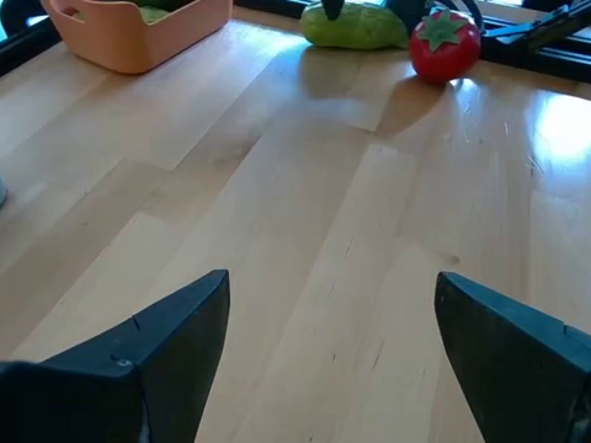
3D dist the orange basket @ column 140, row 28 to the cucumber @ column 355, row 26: 234 mm
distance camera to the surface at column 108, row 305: 255 mm
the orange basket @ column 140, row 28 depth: 387 mm
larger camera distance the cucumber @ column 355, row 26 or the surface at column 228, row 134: The cucumber @ column 355, row 26
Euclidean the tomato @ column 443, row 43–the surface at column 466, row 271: 245 mm
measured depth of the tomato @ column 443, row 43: 401 mm
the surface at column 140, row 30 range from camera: 387 mm
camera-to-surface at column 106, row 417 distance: 53 mm
